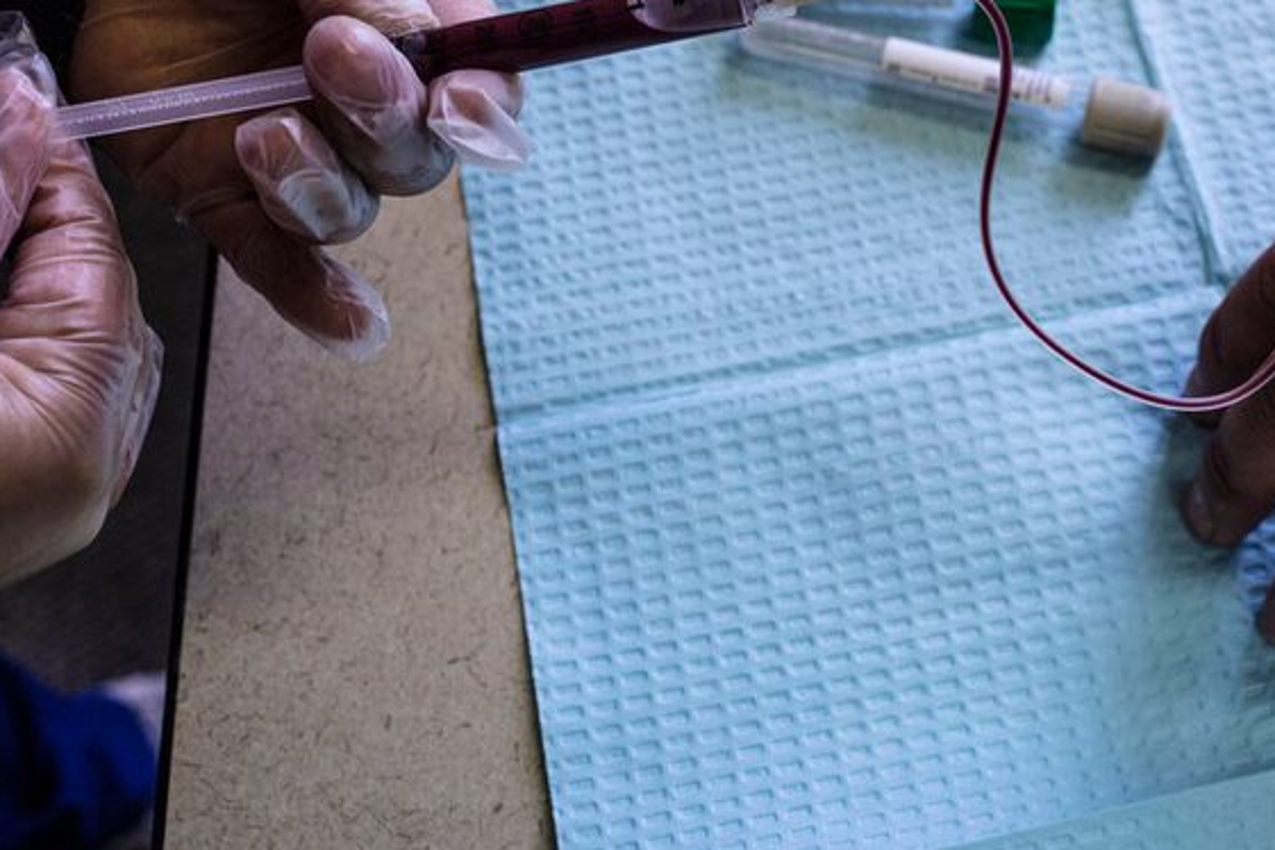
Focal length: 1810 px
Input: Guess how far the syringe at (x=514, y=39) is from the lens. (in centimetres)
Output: ~35.2 cm
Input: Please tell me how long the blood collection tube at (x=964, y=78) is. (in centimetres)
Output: ~10.3 cm
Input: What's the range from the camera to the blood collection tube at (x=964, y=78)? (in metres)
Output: ~0.435 m
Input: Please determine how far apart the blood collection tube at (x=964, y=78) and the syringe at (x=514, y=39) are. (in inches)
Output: ~4.8 in
